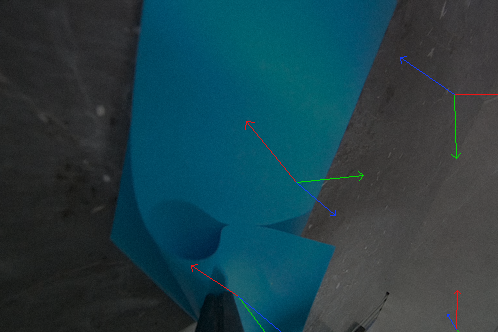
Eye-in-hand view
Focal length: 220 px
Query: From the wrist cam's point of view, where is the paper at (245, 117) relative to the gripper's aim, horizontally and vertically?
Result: 0.9 centimetres to the right / 7.4 centimetres up
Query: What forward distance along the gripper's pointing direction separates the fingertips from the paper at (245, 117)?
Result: 1.0 centimetres
